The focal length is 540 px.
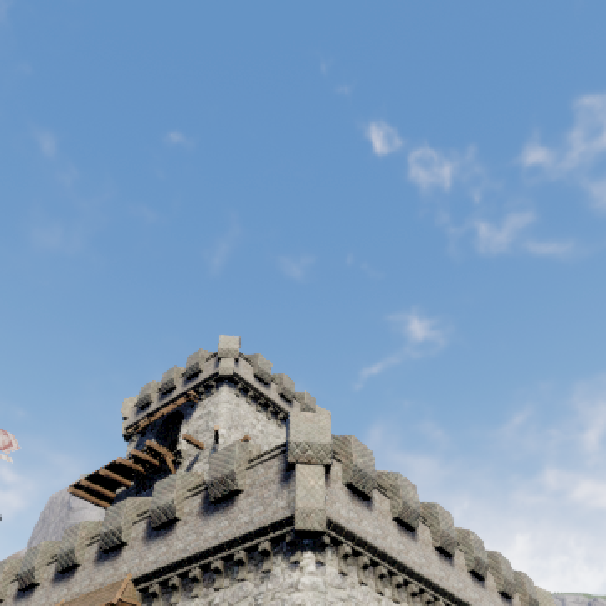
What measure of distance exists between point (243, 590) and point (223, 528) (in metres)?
2.20

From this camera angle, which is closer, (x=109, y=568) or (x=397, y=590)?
(x=397, y=590)

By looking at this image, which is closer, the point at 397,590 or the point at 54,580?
the point at 397,590

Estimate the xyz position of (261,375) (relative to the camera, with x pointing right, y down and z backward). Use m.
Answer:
(-2.74, 5.53, -35.74)

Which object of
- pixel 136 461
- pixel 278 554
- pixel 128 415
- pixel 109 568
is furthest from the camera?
pixel 128 415

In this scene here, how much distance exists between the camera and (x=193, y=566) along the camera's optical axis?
16.0 metres

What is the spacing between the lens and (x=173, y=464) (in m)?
31.3

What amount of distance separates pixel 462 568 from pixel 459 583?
1.07m

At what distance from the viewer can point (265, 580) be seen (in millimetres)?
14242

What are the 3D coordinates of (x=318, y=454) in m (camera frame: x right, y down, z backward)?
(0.50, 4.89, -15.80)

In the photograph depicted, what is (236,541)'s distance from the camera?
15462 mm

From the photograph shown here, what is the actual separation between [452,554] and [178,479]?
36.7 feet

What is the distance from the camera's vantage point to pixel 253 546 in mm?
15007

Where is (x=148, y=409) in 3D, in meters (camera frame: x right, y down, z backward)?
(-10.91, 8.13, -37.10)

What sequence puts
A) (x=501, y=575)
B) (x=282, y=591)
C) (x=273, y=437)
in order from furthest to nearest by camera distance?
(x=273, y=437)
(x=501, y=575)
(x=282, y=591)

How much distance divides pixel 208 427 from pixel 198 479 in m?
12.2

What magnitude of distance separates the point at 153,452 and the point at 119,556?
12.6 m

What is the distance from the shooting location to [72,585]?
1971 centimetres

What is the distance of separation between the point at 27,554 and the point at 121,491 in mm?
10957

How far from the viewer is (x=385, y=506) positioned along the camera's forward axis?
710 inches

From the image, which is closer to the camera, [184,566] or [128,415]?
[184,566]

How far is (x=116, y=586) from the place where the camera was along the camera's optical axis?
17.5m

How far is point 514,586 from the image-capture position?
75.7 ft
